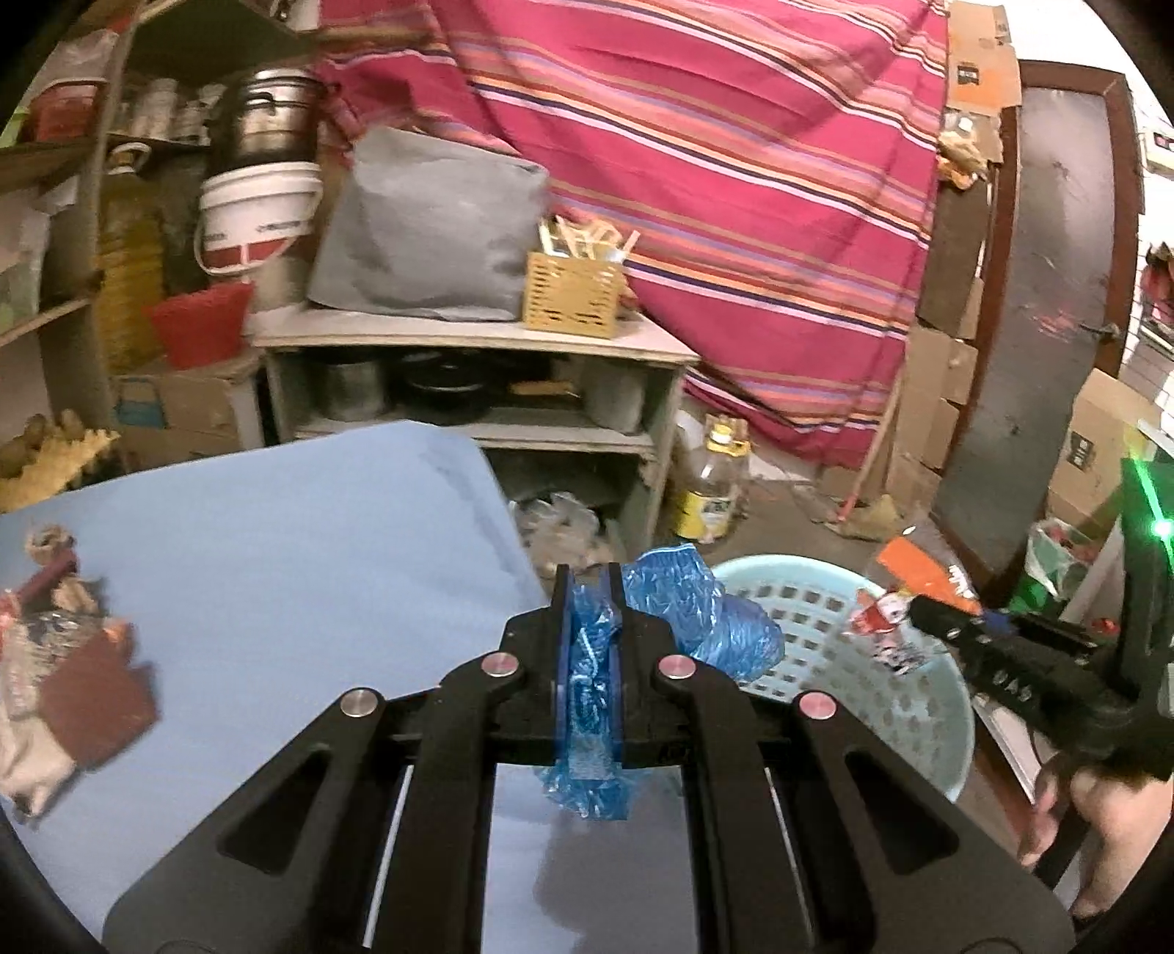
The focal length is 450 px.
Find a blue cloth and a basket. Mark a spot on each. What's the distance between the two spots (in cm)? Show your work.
Blue cloth: pixel (275, 581), depth ~ 27.1 cm
Basket: pixel (572, 296), depth ~ 70.9 cm
Difference across the image ~ 42.1 cm
Depth difference = 70.9 - 27.1 = 43.8 cm
Total distance = sqrt(difference across the image**2 + depth difference**2) = sqrt(42.1**2 + 43.8**2) = 60.8 cm
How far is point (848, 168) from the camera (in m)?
0.919
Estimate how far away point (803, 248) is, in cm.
102.5
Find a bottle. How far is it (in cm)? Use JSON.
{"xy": [719, 465], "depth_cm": 109.0}
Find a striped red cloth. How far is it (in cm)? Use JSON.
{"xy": [764, 140], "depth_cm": 89.9}
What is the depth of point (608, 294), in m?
0.708
